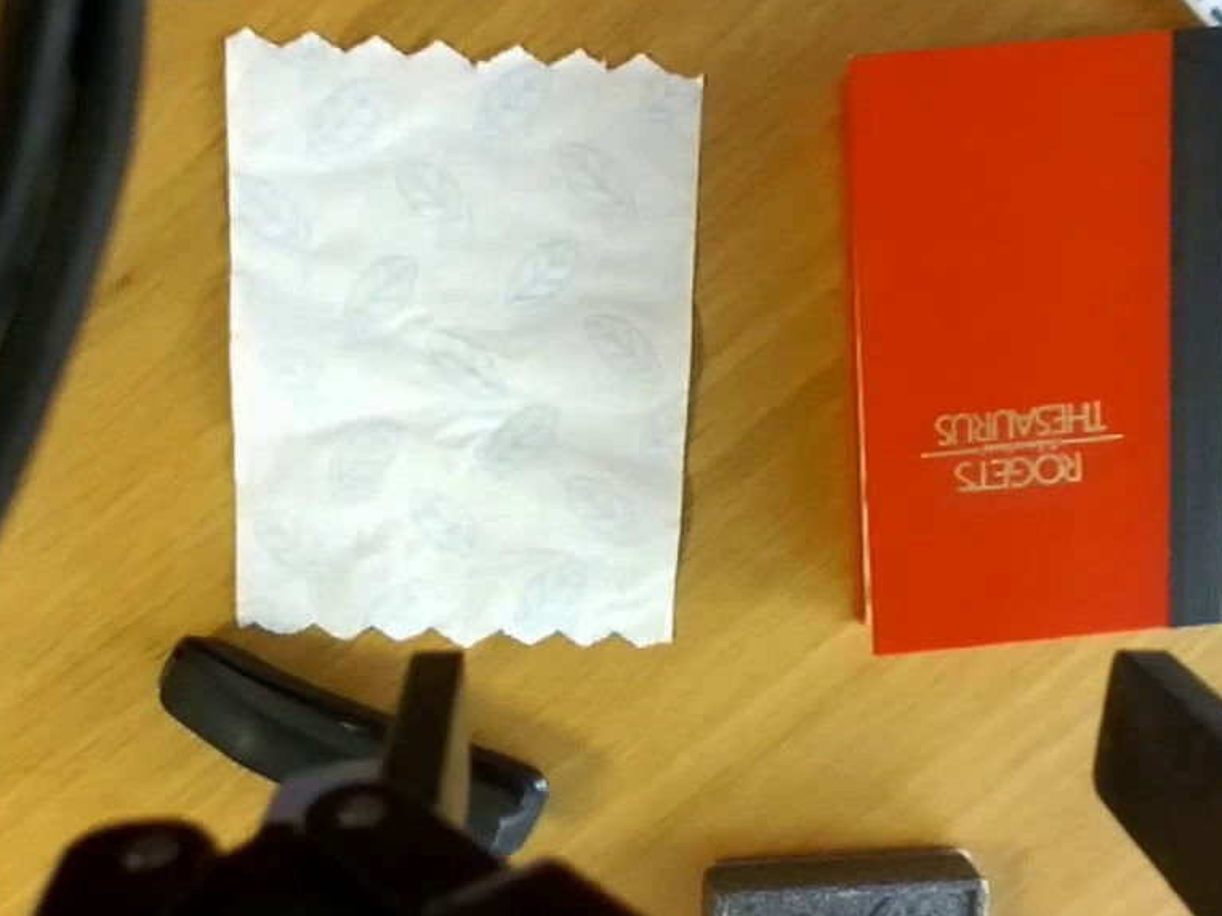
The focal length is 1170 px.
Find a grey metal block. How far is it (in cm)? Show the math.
Position in the image: (844, 905)
Edges: (702, 914), (988, 898)
Apparent span = √((988 - 702)² + (914 - 898)²) = 286 px
Actual span ≈ 13.2 cm
Depth = focal length × actual span / apparent span = 1170 × 13.2 / 286 = 54.0 cm
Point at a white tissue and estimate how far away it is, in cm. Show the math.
Position in the image: (463, 337)
Edges: (230, 332), (692, 350)
Apparent span = √((692 - 230)² + (350 - 332)²) = 462 px
Actual span ≈ 19.5 cm
Depth = focal length × actual span / apparent span = 1170 × 19.5 / 462 = 49.4 cm
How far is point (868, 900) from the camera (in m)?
0.534
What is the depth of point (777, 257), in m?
0.498
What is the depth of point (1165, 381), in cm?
47.4
